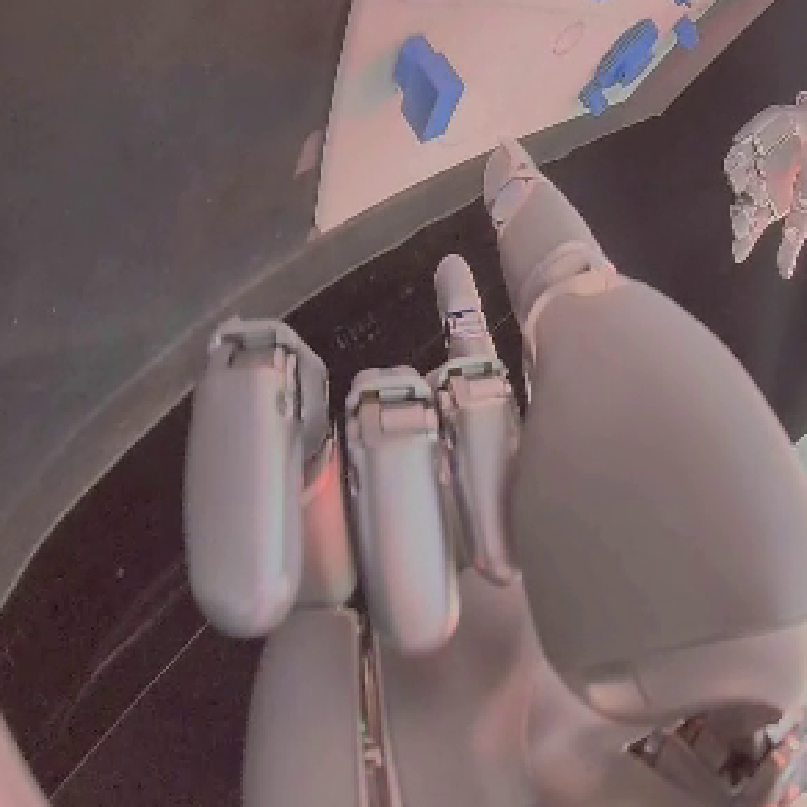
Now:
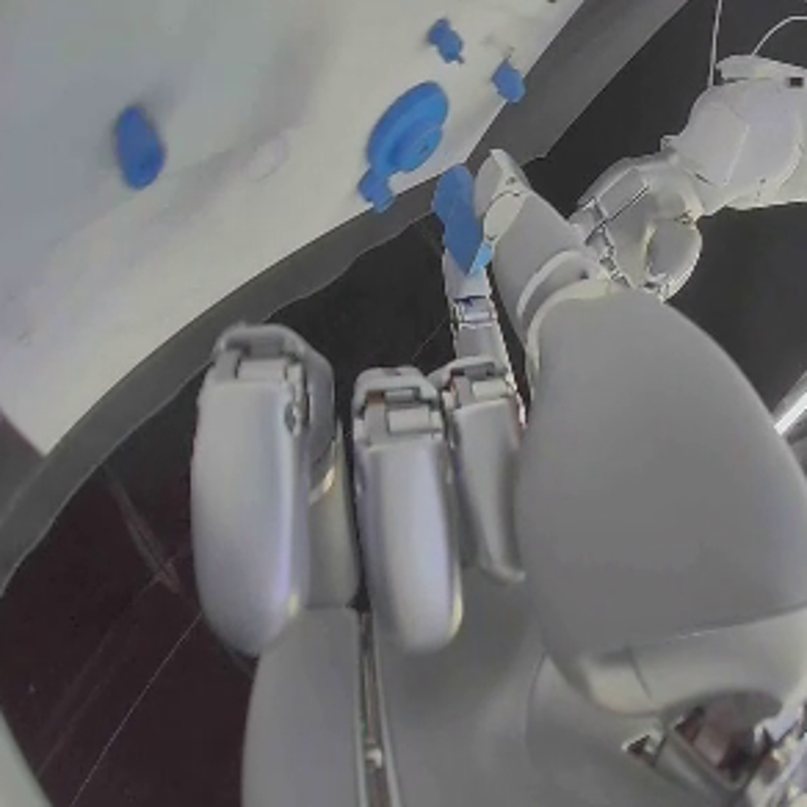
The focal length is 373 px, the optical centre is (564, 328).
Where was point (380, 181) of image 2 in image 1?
[599, 91]
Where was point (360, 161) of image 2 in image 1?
[590, 70]
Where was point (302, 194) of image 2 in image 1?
[556, 82]
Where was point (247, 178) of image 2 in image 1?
[550, 47]
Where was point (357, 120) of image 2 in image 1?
[608, 33]
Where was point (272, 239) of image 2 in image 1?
[523, 113]
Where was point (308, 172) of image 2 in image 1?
[569, 63]
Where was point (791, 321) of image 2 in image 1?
out of view
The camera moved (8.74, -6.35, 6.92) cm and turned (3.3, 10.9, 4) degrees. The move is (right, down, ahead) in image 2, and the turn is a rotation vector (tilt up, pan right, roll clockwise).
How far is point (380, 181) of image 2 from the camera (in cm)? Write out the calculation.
Same point in image 1: (599, 91)
Lens distortion: too large to triangulate
Depth by eye ≈ 22.7 cm
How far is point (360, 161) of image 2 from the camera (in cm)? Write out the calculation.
Same point in image 1: (590, 70)
Lens distortion: too large to triangulate
Depth by eye ≈ 20.9 cm
